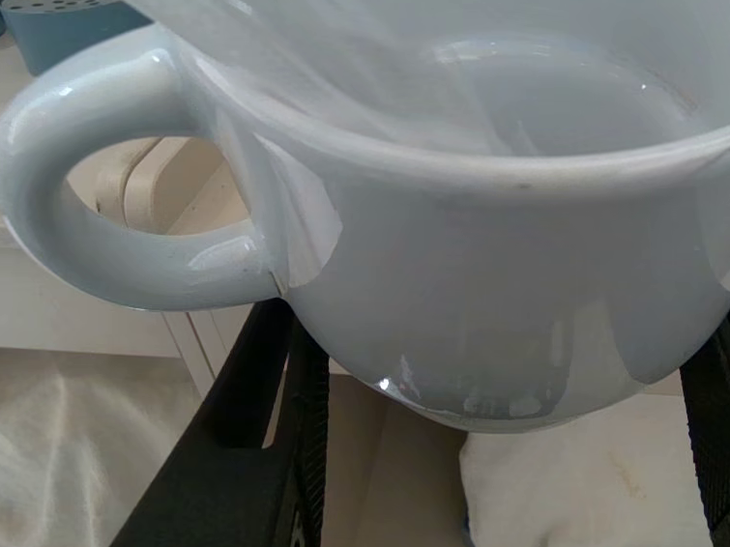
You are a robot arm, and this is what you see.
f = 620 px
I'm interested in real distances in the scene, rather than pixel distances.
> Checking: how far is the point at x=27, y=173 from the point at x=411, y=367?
0.056 m
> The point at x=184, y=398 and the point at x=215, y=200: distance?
0.355 m
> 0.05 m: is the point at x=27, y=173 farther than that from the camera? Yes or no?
Yes
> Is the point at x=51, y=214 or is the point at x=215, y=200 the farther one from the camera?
The point at x=215, y=200
